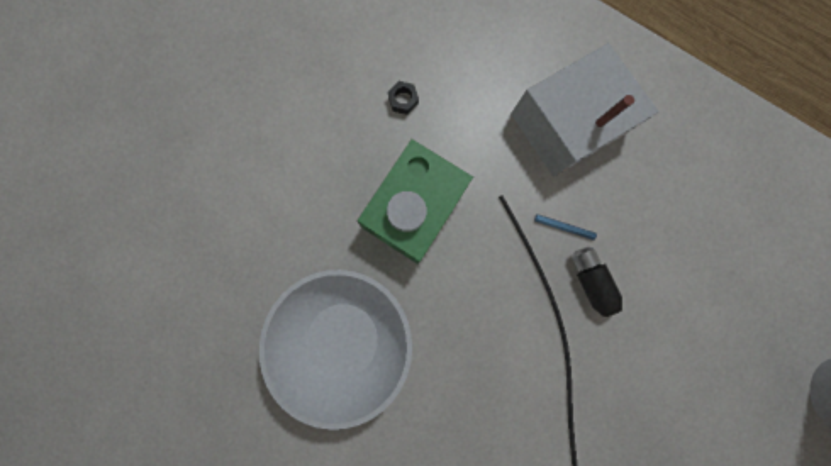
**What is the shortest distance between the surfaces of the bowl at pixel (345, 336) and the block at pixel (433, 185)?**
~2 centimetres.

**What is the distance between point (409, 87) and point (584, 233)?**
~15 centimetres.

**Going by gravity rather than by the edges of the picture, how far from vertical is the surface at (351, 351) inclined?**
~90°.

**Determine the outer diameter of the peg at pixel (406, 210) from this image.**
~2 centimetres.

